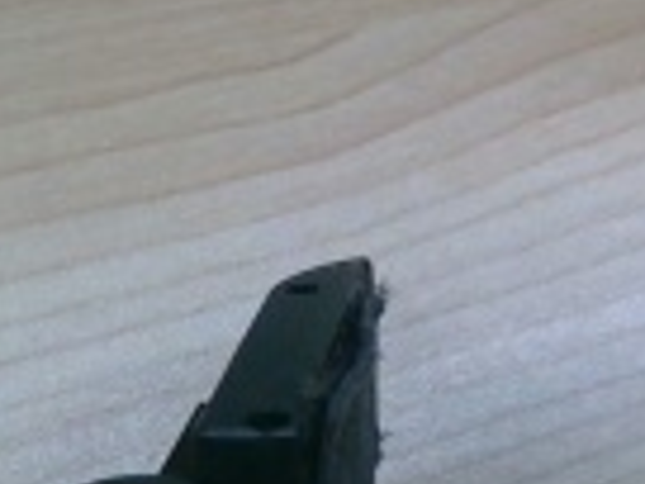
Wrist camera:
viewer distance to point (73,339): 13.8 centimetres
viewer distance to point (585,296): 13.8 centimetres
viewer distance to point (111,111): 15.8 centimetres
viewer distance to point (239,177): 15.1 centimetres
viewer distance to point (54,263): 14.5 centimetres
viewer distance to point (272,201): 14.8 centimetres
